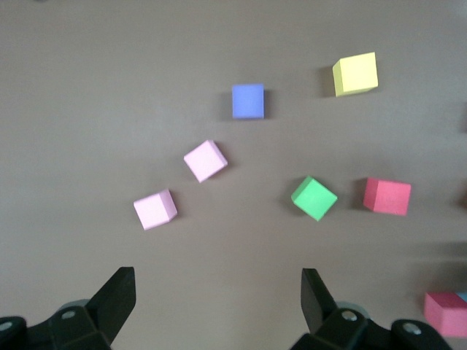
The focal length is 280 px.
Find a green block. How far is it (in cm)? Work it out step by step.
Location: (314, 198)
Opposite edges: (303, 211), (323, 185)
Apparent size = sqrt((323 - 303)**2 + (211 - 185)**2) = 33 px
True size ~ 6.3 cm
Depth = focal length * true size / apparent size = 280 * 6.3 / 33 = 53.5 cm
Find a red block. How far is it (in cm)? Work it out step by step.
Location: (387, 196)
Opposite edges: (384, 212), (389, 181)
Apparent size = sqrt((389 - 384)**2 + (212 - 181)**2) = 31 px
True size ~ 6.2 cm
Depth = focal length * true size / apparent size = 280 * 6.2 / 31 = 56.0 cm
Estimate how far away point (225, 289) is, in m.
0.665
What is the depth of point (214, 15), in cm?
58.6
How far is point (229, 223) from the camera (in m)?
0.643
